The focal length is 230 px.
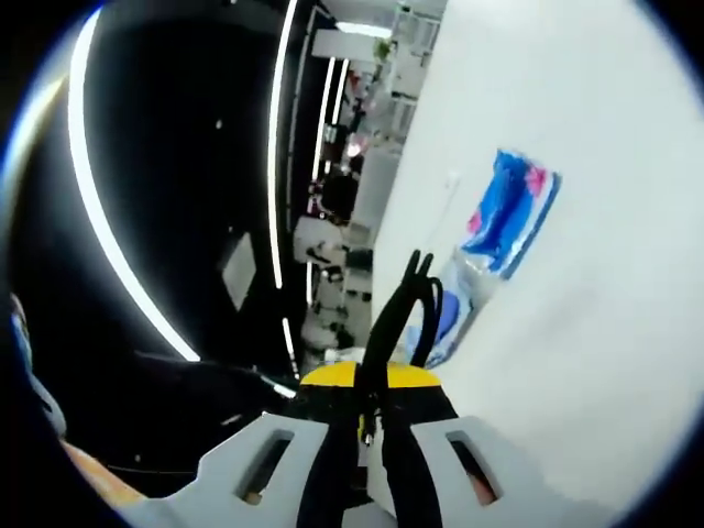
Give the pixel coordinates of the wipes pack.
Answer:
(443, 320)

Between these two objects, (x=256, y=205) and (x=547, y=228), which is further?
(x=256, y=205)

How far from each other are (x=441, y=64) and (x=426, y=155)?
0.314m

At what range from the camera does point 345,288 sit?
463.3 cm

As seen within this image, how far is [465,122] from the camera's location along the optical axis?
349 mm

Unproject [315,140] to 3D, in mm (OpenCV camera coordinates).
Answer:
(-1170, -2744, 4911)

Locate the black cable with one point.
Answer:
(398,315)

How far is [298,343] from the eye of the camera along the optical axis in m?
5.200

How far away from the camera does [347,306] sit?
473.3 centimetres

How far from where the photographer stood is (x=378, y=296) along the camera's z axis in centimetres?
93.7

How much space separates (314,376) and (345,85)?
19.745 feet

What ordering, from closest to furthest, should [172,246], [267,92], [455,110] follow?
1. [455,110]
2. [172,246]
3. [267,92]

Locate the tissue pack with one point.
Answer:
(509,216)

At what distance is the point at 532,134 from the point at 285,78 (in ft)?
17.011

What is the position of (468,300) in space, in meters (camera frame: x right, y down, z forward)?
(0.129, 0.055, 0.267)

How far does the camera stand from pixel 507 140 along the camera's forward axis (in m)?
0.229

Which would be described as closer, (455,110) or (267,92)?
(455,110)

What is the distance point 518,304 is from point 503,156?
0.148 meters

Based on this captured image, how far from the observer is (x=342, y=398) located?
75mm

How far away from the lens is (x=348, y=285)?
4572mm
